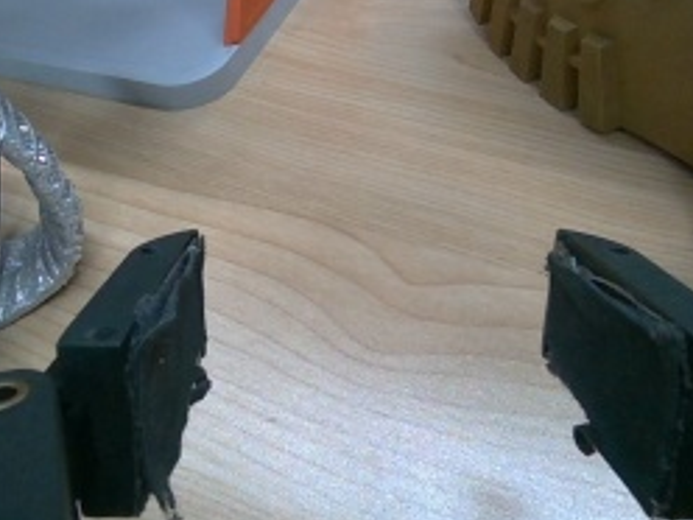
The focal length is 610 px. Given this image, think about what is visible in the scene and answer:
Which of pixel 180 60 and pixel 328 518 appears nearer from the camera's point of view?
pixel 328 518

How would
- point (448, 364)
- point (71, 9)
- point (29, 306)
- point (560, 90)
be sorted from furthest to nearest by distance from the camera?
point (71, 9), point (560, 90), point (29, 306), point (448, 364)

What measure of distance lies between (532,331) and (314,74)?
0.457 ft

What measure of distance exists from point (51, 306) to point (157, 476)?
0.14 m

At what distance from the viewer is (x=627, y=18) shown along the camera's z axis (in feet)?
0.59

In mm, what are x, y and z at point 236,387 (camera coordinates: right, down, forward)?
(-31, 35, 170)

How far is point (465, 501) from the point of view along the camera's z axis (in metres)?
0.15

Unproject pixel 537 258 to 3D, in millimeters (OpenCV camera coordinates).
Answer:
(57, -1, 185)

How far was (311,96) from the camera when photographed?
0.788ft

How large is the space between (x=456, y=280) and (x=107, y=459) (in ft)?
0.43

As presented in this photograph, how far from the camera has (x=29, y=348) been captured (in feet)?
0.60

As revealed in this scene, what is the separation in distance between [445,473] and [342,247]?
0.08 meters

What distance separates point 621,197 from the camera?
0.642ft

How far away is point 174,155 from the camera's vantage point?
8.96 inches

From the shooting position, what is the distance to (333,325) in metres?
0.18

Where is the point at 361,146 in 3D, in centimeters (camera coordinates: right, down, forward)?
(0.5, -4.1, 22.0)

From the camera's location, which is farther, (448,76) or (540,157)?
(448,76)

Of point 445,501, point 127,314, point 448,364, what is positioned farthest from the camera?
point 448,364

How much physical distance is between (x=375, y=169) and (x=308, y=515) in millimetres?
116

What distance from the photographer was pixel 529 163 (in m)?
0.21

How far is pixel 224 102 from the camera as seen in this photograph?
0.798ft

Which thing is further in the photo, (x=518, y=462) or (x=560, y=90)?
(x=560, y=90)
